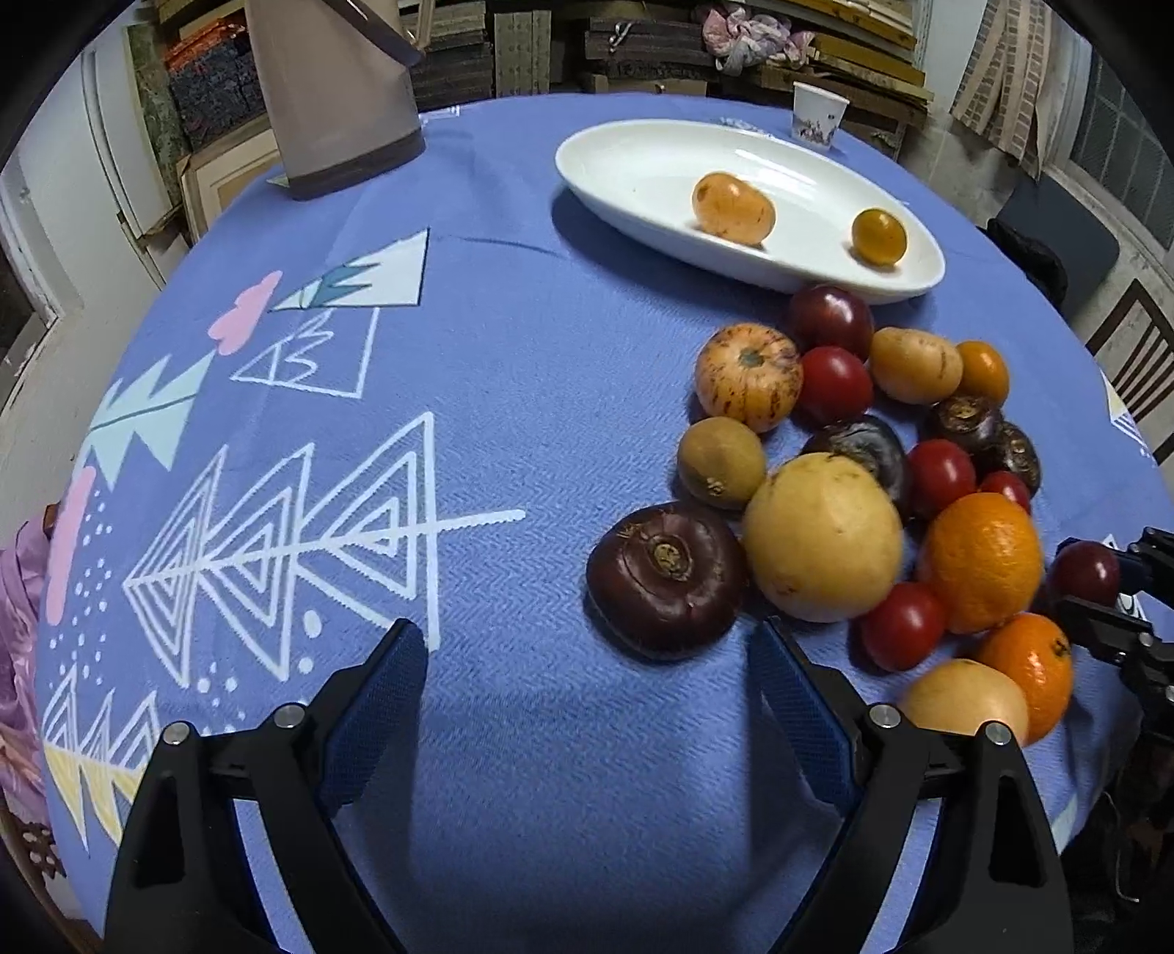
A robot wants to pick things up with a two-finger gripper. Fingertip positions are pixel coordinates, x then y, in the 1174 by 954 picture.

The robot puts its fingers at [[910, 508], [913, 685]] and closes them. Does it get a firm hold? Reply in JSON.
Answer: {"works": false, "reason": "misses"}

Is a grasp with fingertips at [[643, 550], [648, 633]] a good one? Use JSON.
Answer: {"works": false, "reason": "too_narrow"}

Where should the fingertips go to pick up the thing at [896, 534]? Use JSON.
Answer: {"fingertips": [[756, 451], [834, 691]]}

